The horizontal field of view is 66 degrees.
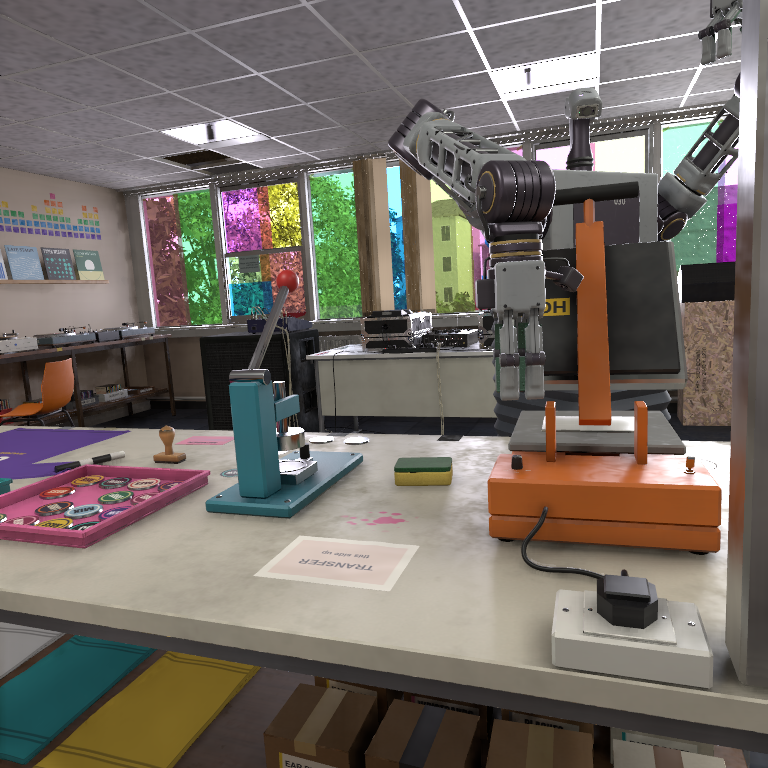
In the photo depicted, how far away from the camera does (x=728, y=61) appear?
3.598 meters

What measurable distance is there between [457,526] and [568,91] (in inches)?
157.15

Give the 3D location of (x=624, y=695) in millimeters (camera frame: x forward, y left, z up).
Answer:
(480, -194, -251)

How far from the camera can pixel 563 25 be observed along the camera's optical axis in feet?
9.712

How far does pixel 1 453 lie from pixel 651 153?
4.910 metres

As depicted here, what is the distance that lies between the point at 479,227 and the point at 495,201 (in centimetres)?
60.7

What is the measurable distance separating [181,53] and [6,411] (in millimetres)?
3104

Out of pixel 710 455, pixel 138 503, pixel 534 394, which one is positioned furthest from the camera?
pixel 710 455

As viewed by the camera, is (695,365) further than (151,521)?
Yes

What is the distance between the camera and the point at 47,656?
4.816 feet

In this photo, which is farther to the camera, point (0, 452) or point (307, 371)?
point (307, 371)

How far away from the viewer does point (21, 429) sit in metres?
1.687

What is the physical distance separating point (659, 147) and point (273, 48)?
10.499 feet

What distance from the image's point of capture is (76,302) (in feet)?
19.032

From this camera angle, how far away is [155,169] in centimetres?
550.2

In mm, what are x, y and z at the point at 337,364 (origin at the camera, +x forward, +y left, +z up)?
(4120, 322, 135)

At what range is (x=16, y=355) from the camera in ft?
14.670

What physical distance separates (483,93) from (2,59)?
274.1 cm

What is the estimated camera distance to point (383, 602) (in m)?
0.623

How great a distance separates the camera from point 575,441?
869 millimetres

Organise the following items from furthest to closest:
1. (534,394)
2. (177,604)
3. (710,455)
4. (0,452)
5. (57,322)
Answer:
1. (57,322)
2. (0,452)
3. (710,455)
4. (534,394)
5. (177,604)

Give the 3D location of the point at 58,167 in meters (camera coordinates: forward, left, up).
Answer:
(5.210, 2.847, 1.894)

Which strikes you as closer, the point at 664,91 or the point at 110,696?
the point at 110,696
